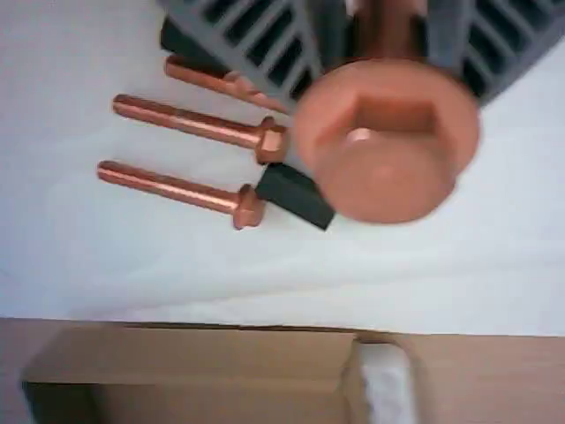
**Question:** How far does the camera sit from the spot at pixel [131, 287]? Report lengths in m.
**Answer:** Depth: 0.331m.

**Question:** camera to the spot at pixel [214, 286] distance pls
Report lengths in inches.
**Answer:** The camera is 12.9in from the spot at pixel [214, 286].

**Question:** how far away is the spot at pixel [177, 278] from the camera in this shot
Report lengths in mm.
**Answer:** 329mm.

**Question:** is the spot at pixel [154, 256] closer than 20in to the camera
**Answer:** Yes.

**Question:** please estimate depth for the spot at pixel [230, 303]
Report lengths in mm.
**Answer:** 328mm or so.

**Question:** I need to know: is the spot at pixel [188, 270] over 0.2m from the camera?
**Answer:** Yes.

